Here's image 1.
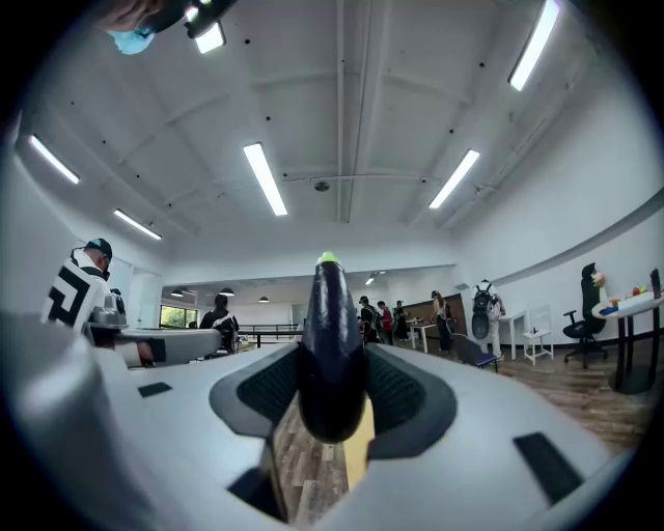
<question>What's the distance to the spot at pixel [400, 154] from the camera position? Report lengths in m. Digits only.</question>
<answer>2.18</answer>
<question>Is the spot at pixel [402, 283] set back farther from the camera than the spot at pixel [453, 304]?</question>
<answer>yep</answer>
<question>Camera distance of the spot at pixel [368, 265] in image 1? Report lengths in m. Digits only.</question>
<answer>3.46</answer>
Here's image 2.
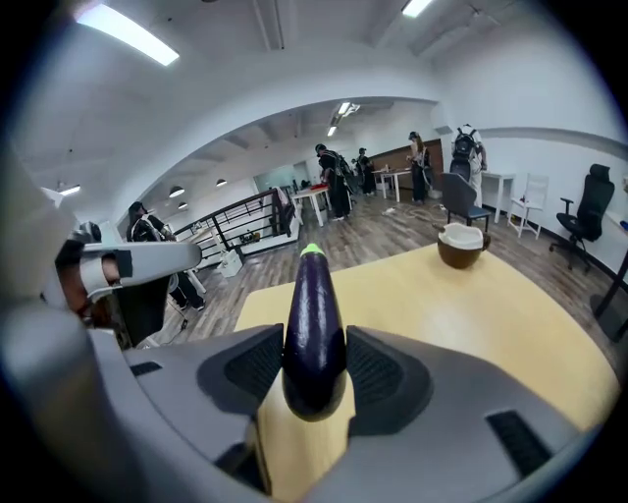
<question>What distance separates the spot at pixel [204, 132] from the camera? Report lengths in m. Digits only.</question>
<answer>1.73</answer>
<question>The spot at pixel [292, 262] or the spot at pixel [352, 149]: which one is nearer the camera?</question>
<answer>spot at pixel [292, 262]</answer>
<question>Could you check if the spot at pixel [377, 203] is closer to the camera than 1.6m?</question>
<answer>nope</answer>
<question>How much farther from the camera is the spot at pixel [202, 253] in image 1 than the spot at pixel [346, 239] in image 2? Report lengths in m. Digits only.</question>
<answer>1.23</answer>
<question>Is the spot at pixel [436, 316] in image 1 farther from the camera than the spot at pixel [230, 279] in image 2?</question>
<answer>yep</answer>
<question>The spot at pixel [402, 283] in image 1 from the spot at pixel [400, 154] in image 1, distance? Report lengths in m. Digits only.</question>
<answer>5.08</answer>
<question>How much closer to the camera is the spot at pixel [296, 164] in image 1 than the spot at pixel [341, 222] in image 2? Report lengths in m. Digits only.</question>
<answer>0.60</answer>
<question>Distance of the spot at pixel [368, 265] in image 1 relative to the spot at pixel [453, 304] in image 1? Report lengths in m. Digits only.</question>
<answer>3.02</answer>
